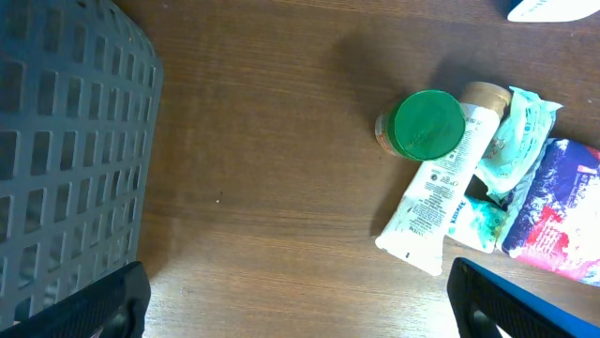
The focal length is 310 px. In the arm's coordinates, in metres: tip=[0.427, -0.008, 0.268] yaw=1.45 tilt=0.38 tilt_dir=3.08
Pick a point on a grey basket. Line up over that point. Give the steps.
Grey basket: at (82, 67)
Going straight down, the gripper lands at: (306, 181)
Gap right in the picture ≈ -0.150 m
Gap up in the picture ≈ 0.093 m
Picture right, in the arm's axes = (cos(yaw), sin(yaw)) = (cos(1.45), sin(1.45)) = (0.121, 0.993)
Picture up, in the arm's axes = (-sin(yaw), cos(yaw)) = (-0.993, 0.121)
Move = gap right × picture right + gap up × picture up = -0.150 × (0.121, 0.993) + 0.093 × (-0.993, 0.121) = (-0.110, -0.138) m
Target = tip + move = (0.427, -0.008) + (-0.110, -0.138) = (0.317, -0.146) m
Distance to move = √((-0.110)² + (-0.138)²) = 0.176 m
Lined up to begin with (within 0.02 m)? 0.176 ≥ 0.02, so no
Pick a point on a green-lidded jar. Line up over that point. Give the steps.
Green-lidded jar: at (419, 130)
Going straight down, the gripper lands at: (306, 181)
Gap right in the picture ≈ 0.104 m
Gap up in the picture ≈ 0.057 m
Picture right, in the arm's axes = (cos(yaw), sin(yaw)) = (cos(1.45), sin(1.45)) = (0.121, 0.993)
Picture up, in the arm's axes = (-sin(yaw), cos(yaw)) = (-0.993, 0.121)
Move = gap right × picture right + gap up × picture up = 0.104 × (0.121, 0.993) + 0.057 × (-0.993, 0.121) = (-0.044, 0.110) m
Target = tip + move = (0.427, -0.008) + (-0.044, 0.110) = (0.383, 0.102) m
Distance to move = √((-0.044)² + 0.110²) = 0.118 m
Lined up to begin with (within 0.02 m)? 0.118 ≥ 0.02, so no
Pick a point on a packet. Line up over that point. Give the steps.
Packet: at (513, 149)
Going straight down, the gripper lands at: (306, 181)
Gap right in the picture ≈ 0.218 m
Gap up in the picture ≈ 0.040 m
Picture right, in the arm's axes = (cos(yaw), sin(yaw)) = (cos(1.45), sin(1.45)) = (0.121, 0.993)
Picture up, in the arm's axes = (-sin(yaw), cos(yaw)) = (-0.993, 0.121)
Move = gap right × picture right + gap up × picture up = 0.218 × (0.121, 0.993) + 0.040 × (-0.993, 0.121) = (-0.013, 0.221) m
Target = tip + move = (0.427, -0.008) + (-0.013, 0.221) = (0.414, 0.213) m
Distance to move = √((-0.013)² + 0.221²) = 0.221 m
Lined up to begin with (within 0.02 m)? 0.221 ≥ 0.02, so no
